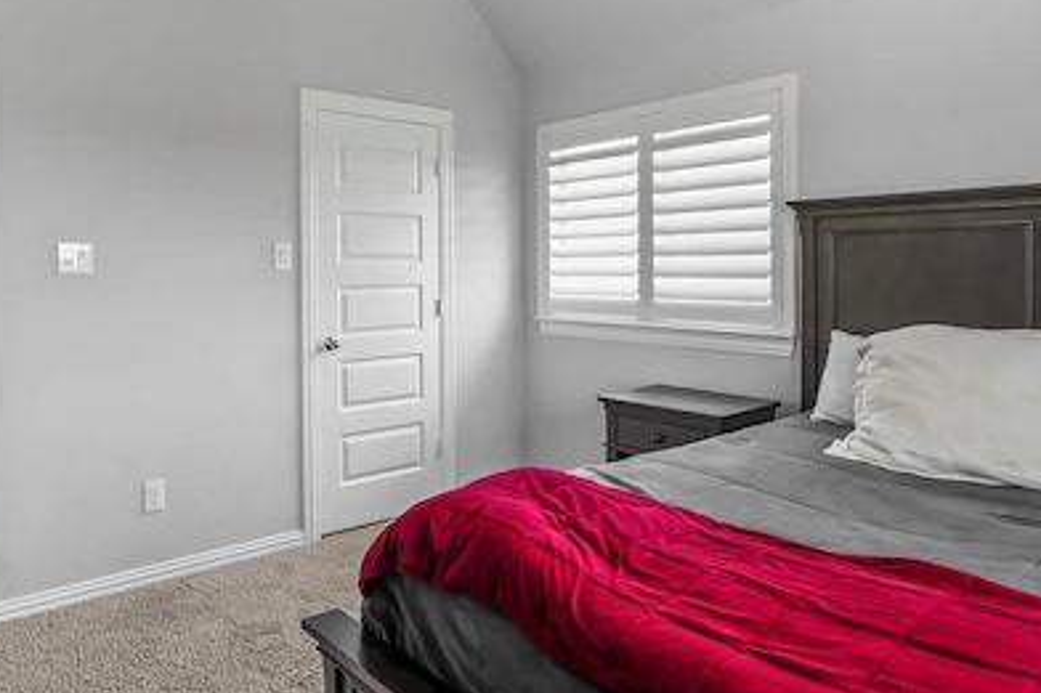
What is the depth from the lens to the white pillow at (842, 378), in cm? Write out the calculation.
Opposite edges: (849, 332), (830, 423)
True size parallel to the image plane ≈ 31.1 cm
Apparent size = sqrt((849 - 830)^2 + (423 - 332)^2) = 93 px
Focal length ≈ 810 px
Depth = focal length * true size / apparent size = 810 * 31.1 / 93 = 270.9 cm
